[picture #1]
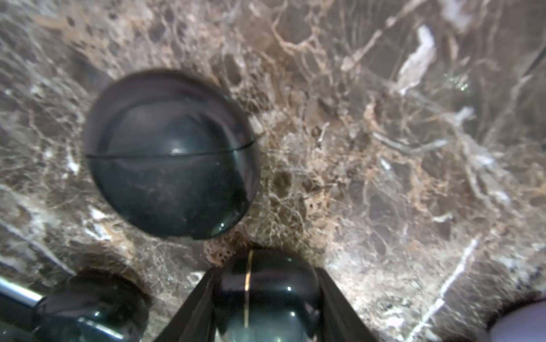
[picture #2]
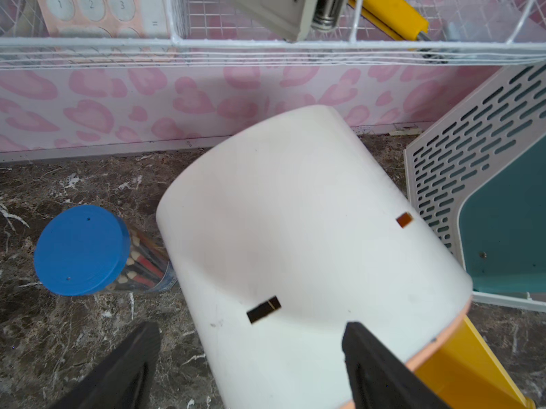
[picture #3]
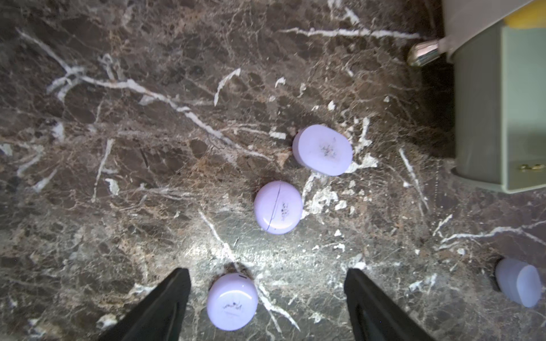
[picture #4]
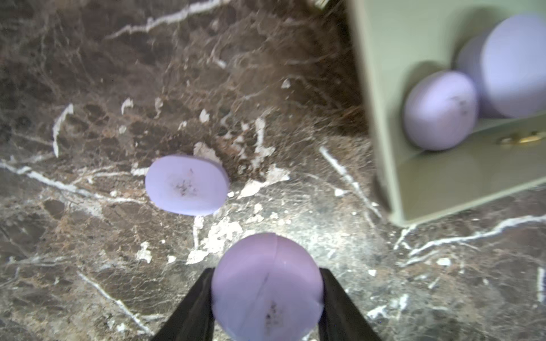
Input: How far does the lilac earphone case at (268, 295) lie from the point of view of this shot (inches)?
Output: 2.9 inches
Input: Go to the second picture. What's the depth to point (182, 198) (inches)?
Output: 6.8 inches
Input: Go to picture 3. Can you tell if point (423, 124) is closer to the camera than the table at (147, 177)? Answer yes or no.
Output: No
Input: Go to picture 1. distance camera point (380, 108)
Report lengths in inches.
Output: 2.4 inches
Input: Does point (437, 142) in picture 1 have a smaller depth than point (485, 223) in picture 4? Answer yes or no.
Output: Yes
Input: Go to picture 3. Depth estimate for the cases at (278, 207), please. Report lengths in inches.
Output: 7.2 inches
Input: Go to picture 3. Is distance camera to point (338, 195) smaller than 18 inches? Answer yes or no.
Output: Yes
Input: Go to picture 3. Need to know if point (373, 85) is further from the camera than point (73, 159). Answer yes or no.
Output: Yes
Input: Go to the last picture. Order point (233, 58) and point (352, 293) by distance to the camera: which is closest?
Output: Point (233, 58)
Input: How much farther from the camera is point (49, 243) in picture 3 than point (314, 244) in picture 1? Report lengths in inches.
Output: 3.2 inches
